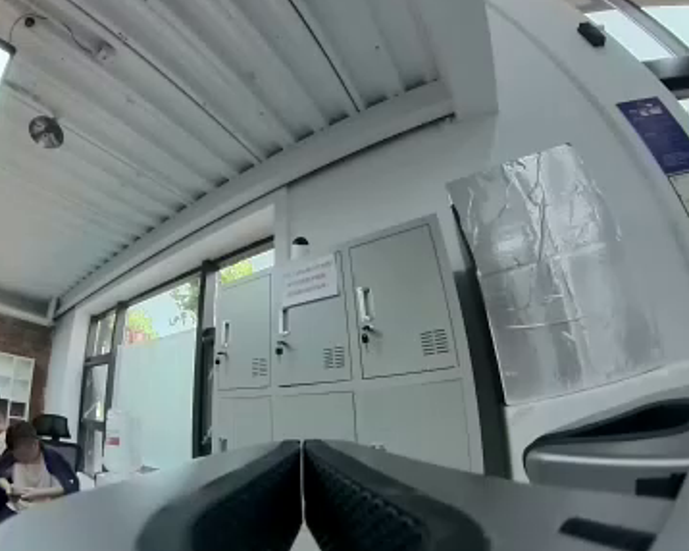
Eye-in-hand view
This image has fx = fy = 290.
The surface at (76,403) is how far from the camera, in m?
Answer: 2.527 metres
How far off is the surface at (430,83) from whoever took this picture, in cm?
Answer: 150.8 centimetres
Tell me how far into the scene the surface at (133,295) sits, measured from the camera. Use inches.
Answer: 108.6 inches
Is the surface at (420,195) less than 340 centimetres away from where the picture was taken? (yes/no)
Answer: yes
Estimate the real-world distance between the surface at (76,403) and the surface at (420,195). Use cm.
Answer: 440.1 centimetres
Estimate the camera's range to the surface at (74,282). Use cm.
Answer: 276.0 centimetres
